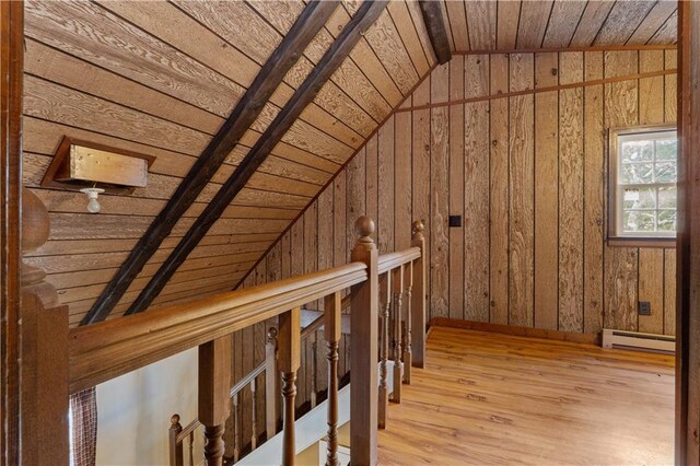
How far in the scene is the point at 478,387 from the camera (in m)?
2.00

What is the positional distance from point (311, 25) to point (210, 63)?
1.69 ft

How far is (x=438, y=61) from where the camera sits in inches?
117

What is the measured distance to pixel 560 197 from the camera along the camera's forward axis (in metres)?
2.72

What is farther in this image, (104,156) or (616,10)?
(616,10)

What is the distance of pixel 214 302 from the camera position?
2.16 feet

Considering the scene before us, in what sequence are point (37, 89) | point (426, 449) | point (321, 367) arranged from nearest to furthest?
point (37, 89) < point (426, 449) < point (321, 367)

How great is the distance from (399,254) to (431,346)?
1.21m

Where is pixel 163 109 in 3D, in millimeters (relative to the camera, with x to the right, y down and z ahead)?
(-829, -547, 1576)

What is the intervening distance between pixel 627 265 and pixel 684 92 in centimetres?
256

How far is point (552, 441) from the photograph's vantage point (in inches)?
60.2

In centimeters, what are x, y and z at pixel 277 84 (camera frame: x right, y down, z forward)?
(-38, -77, 185)

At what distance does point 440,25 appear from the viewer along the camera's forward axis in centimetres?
246

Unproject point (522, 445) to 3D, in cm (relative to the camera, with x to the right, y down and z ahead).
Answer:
(73, 90, 151)

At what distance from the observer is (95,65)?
4.19 feet

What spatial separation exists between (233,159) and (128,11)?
37.8 inches

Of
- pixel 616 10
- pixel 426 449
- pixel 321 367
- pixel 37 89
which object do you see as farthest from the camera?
pixel 321 367

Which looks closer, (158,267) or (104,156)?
(104,156)

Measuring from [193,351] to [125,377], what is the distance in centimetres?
74

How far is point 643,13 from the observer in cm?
209

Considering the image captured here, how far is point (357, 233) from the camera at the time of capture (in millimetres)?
1296

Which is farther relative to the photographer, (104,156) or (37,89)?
(104,156)

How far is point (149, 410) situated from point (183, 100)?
9.54 ft
